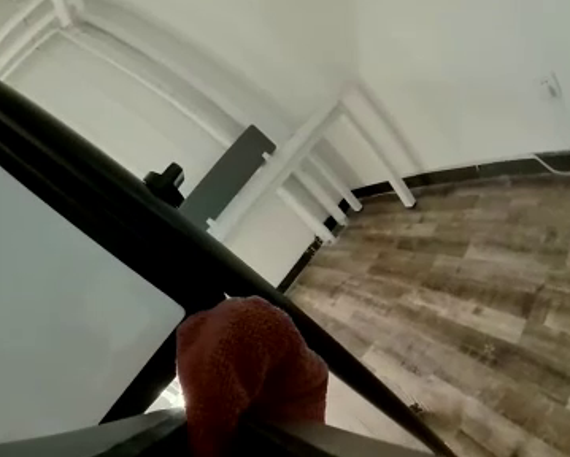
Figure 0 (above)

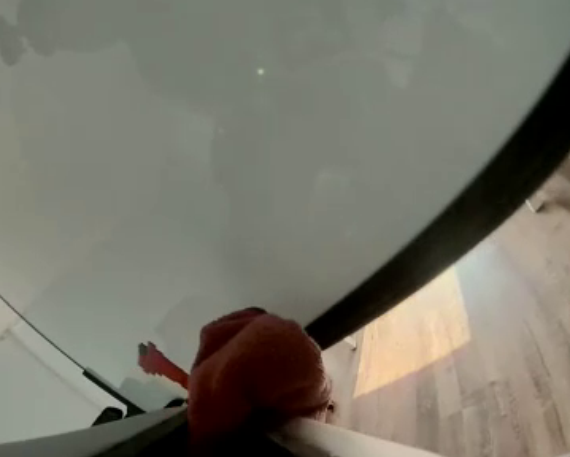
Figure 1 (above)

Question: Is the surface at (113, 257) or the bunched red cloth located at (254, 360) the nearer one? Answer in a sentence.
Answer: The bunched red cloth located at (254, 360) is nearer.

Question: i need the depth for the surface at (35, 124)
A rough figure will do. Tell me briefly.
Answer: 0.1m.

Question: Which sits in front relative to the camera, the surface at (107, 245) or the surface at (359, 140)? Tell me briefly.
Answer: Should be the surface at (359, 140).

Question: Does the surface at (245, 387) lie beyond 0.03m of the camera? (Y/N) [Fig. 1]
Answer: Y.

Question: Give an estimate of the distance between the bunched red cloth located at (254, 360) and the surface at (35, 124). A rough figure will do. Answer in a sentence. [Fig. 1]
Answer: That's roughly 0.2m.

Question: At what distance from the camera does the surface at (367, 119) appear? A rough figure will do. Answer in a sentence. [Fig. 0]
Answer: It's about 1.5m away.

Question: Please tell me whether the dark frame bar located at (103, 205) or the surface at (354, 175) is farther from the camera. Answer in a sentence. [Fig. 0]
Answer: The surface at (354, 175) lies farther out.

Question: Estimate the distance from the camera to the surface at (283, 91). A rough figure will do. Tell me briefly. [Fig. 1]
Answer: About 0.1m from the camera.

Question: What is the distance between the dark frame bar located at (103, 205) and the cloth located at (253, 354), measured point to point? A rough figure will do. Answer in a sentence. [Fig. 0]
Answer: The distance is about 0.1m.

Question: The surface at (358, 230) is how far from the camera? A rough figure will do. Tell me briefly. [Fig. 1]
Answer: Maybe 0.1m.

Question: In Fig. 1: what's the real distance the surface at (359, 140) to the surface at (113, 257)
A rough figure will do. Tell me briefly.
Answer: 0.2m or so.

